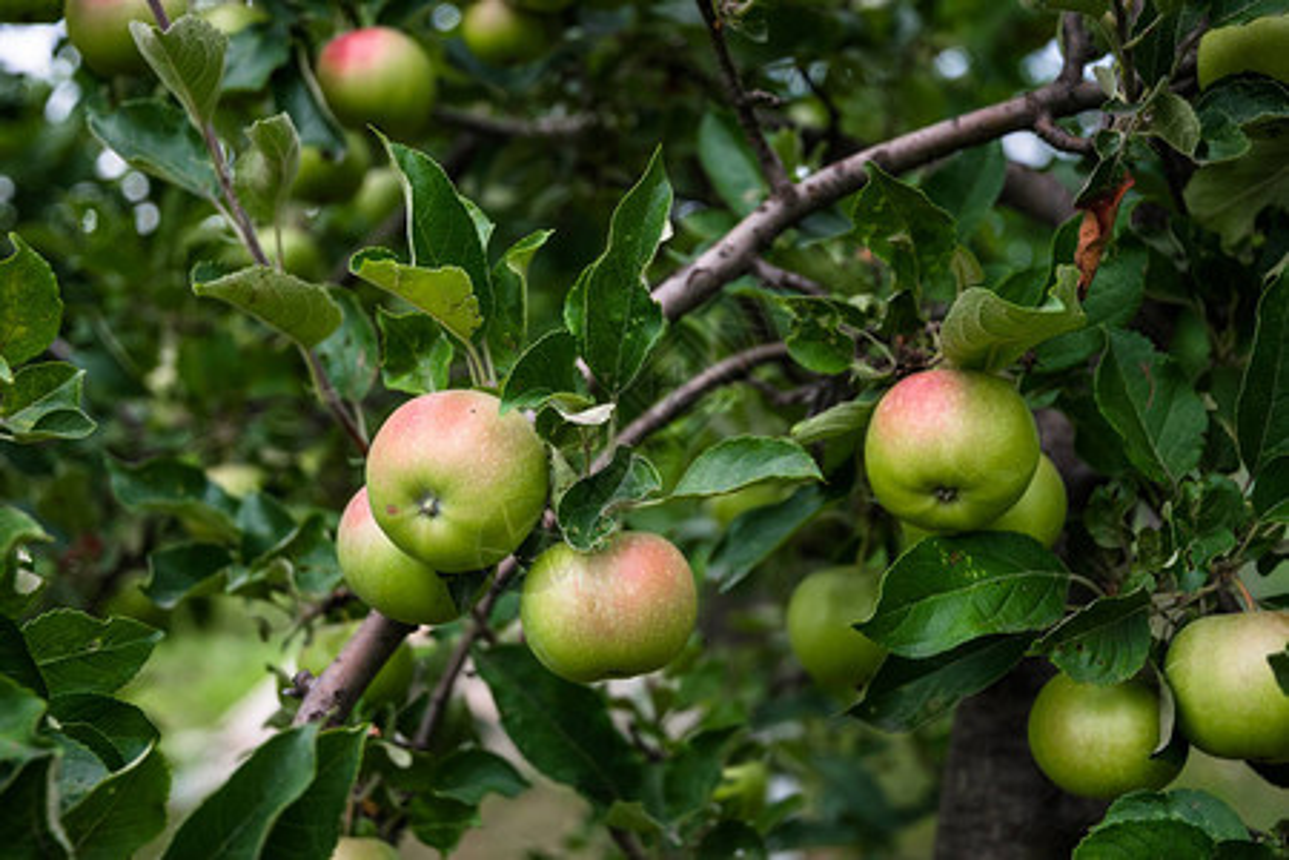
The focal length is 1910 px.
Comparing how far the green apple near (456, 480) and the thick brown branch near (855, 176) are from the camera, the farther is the thick brown branch.
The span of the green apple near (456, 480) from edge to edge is 6.5 cm.
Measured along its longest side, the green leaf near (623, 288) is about 9.1 cm.
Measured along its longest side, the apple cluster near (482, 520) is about 13.4 cm.
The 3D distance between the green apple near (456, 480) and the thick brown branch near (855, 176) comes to 25.9 cm.
